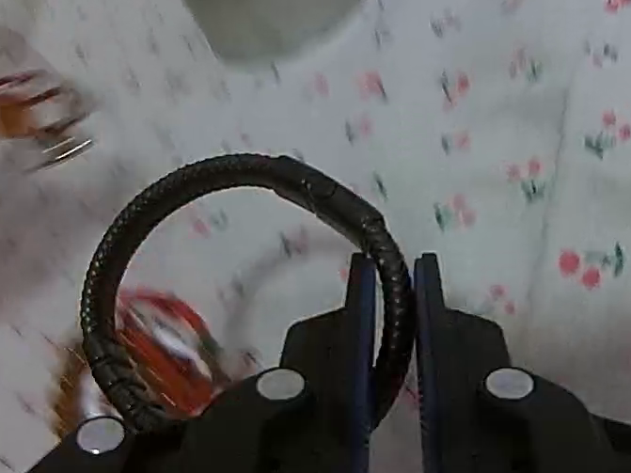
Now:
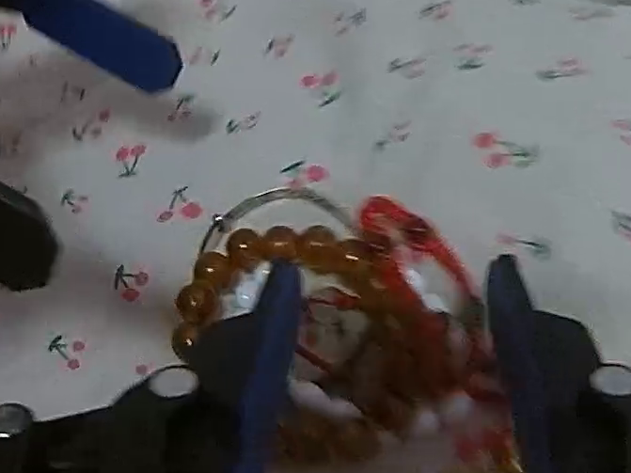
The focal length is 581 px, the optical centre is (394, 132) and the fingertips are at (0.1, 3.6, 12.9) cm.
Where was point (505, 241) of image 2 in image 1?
[219, 292]
